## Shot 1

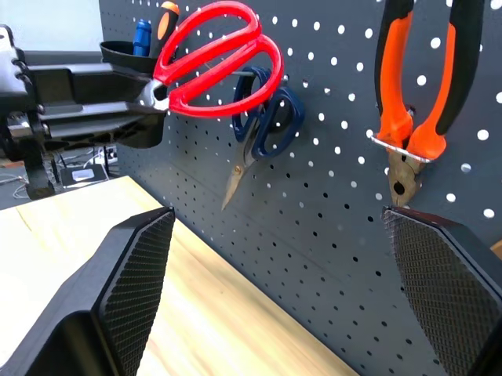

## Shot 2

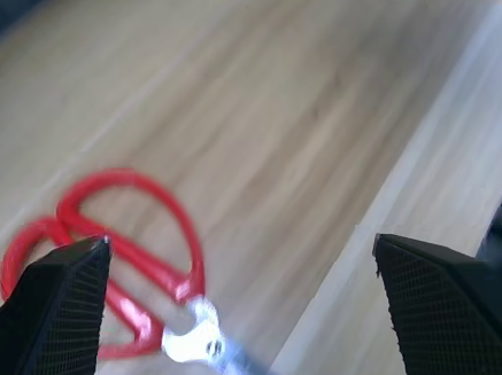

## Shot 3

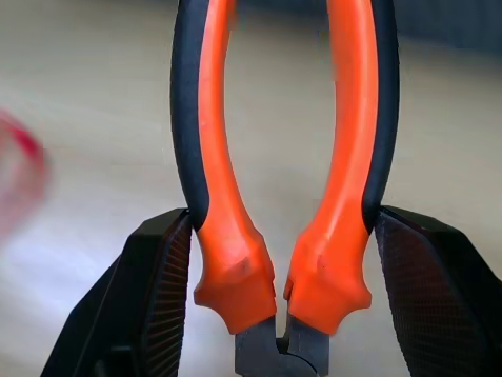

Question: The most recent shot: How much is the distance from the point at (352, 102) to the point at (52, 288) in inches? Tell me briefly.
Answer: About 7.4 in apart.

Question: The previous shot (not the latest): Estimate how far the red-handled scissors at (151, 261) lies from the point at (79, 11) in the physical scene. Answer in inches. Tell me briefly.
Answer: Looks like 6.8 in.

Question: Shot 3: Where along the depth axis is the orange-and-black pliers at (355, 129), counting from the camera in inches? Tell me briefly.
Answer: Approximately 3.4 in.

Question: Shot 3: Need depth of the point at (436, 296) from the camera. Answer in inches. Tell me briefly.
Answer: Somewhere near 2.8 in.

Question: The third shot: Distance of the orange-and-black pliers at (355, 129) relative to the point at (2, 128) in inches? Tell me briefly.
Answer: Just about 9.3 in.

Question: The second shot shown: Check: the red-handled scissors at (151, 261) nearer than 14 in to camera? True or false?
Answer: true

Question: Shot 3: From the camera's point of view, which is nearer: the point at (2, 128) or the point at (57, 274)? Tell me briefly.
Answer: the point at (57, 274)

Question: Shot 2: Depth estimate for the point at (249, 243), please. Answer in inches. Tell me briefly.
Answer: Maybe 8.7 in.

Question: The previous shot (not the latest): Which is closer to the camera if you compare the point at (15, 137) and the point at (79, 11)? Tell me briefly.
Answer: The point at (15, 137) is nearer the lens.

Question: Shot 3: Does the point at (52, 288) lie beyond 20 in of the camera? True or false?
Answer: false

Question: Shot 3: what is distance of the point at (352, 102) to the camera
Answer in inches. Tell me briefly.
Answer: The depth is 3.5 in.

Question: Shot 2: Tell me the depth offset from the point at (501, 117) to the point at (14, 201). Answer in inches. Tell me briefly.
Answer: Approximately -2.2 in.

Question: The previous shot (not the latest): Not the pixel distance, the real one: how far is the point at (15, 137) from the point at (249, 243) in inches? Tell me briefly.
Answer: approx 5.4 in

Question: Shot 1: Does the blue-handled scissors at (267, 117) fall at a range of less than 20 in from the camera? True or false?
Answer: true

